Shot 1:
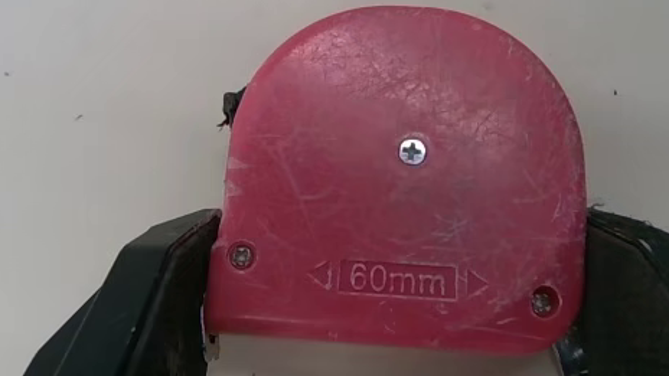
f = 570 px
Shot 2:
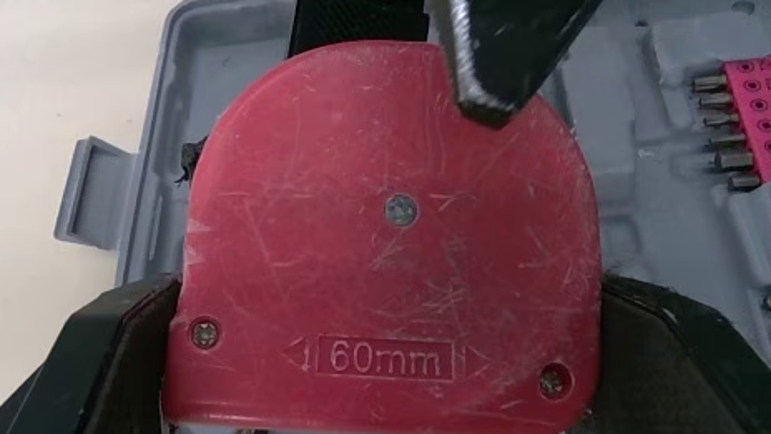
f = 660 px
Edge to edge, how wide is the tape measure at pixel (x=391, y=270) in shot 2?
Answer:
My estimate is 55 millimetres.
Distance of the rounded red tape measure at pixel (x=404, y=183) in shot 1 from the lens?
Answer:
About 86 millimetres.
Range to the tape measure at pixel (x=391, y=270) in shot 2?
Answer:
Roughly 87 millimetres from the viewpoint.
